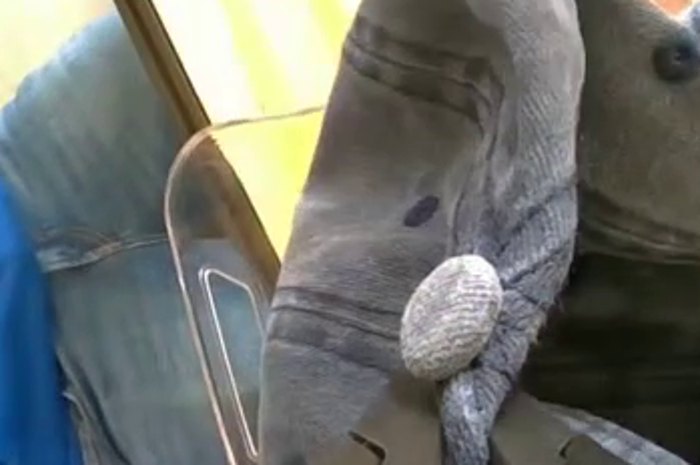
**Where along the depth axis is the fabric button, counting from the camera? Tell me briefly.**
Roughly 9.0 cm.

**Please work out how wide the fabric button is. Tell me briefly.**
It's about 1.8 cm across.

